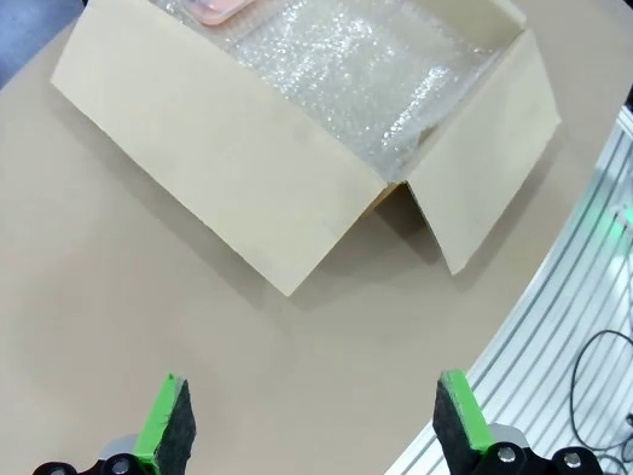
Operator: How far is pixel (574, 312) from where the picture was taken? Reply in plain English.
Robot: It's roughly 0.603 m from the lens.
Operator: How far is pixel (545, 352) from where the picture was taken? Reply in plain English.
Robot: It's roughly 0.582 m from the lens.
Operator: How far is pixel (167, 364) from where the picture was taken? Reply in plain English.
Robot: It's roughly 0.372 m from the lens.
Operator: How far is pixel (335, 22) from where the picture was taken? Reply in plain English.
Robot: It's roughly 0.454 m from the lens.
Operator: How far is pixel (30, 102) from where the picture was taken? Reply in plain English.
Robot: It's roughly 0.400 m from the lens.
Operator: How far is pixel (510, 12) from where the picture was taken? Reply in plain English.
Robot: It's roughly 0.391 m from the lens.
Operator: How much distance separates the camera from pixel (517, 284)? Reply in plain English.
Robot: About 0.436 m from the camera.
